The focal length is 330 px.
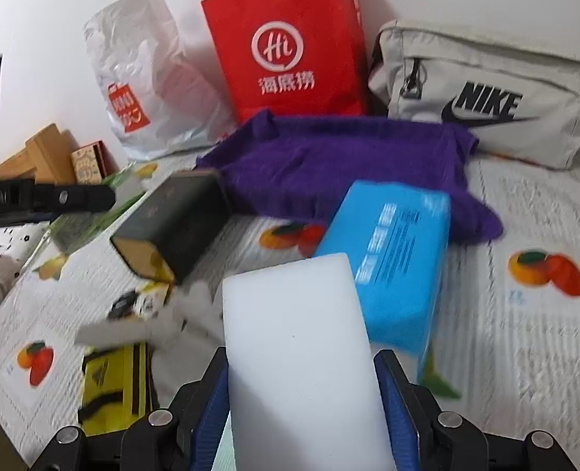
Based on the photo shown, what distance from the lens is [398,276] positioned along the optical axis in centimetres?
19.1

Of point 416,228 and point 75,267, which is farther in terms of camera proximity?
point 75,267

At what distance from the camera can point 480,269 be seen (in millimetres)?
248

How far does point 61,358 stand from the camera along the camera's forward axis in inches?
10.61

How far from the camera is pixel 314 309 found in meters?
0.107

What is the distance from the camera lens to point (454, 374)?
18.7 cm

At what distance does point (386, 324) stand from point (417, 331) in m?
0.018

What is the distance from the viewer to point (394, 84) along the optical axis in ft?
1.443

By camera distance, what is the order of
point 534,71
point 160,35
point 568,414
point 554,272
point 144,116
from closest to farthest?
1. point 568,414
2. point 554,272
3. point 534,71
4. point 160,35
5. point 144,116

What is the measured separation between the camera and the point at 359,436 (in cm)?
8.2

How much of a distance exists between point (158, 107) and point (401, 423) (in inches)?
22.40

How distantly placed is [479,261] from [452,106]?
0.795 feet

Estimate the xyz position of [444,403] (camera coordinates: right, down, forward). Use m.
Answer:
(0.100, 0.107, 0.173)

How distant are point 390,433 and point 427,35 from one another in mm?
476

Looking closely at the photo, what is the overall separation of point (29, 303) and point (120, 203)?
0.327 m

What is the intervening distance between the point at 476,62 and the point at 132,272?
51.2 cm

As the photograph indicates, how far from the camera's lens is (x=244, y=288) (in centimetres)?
11.7

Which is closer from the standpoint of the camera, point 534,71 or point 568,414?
point 568,414

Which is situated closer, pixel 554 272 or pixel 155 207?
pixel 554 272

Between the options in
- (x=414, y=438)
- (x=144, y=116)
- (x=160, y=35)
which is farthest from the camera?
(x=144, y=116)

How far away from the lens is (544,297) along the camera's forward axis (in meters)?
0.209

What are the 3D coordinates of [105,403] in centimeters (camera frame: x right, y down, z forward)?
(-13.4, 11.4, 18.1)

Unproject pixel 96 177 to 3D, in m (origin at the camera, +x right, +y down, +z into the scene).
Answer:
(-0.610, -0.198, 0.891)
